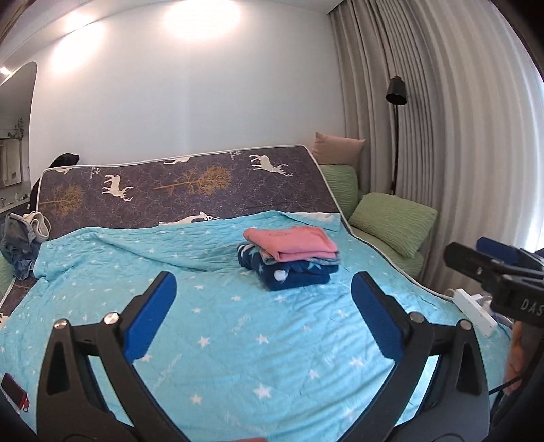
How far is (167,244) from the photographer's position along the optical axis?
0.80 metres

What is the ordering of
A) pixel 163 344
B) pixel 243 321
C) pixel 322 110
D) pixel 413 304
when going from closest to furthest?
pixel 163 344 → pixel 243 321 → pixel 413 304 → pixel 322 110

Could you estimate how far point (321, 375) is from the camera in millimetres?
263

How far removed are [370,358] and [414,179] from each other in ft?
3.49

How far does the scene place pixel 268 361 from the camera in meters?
0.31

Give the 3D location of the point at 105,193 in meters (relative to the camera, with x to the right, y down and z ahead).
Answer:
(-0.903, -0.128, 0.949)

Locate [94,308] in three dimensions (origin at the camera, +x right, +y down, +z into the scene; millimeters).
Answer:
(-487, 268, 412)

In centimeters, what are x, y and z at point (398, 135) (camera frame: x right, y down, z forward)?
(82.3, -48.9, 101.0)

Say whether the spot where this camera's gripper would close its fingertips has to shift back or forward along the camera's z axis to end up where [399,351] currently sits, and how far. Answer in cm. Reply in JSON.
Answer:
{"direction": "back", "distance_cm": 7.9}

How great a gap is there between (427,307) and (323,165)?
107.2 centimetres

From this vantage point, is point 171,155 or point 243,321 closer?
point 243,321

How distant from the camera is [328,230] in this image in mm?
1005

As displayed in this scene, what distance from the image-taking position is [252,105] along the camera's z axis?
50.51 inches

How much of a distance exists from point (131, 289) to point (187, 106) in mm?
1137

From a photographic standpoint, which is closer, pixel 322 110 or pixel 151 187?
pixel 151 187

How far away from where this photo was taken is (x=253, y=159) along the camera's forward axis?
1249 millimetres

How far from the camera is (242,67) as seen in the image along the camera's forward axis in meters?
1.19

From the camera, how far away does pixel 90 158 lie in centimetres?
101.2

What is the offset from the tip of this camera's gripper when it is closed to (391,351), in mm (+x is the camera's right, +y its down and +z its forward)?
(50, 18, -74)

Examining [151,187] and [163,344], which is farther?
[151,187]

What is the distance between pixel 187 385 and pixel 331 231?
36.12 inches

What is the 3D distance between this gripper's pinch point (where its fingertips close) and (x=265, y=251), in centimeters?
37.6

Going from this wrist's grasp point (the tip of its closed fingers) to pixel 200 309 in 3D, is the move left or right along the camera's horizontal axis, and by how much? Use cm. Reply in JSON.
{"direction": "left", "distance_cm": 14.9}

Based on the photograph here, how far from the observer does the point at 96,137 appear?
1.00m

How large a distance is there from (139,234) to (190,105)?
34.26 inches

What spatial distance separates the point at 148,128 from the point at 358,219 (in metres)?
1.44

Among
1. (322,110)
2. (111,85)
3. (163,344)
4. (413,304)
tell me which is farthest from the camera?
(322,110)
